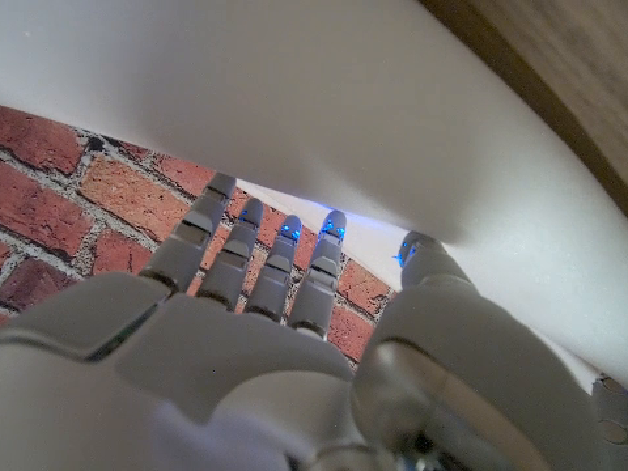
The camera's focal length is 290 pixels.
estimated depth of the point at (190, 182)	342 millimetres
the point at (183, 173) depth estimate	340 millimetres
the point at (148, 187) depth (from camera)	327 millimetres
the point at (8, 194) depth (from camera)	280 millimetres
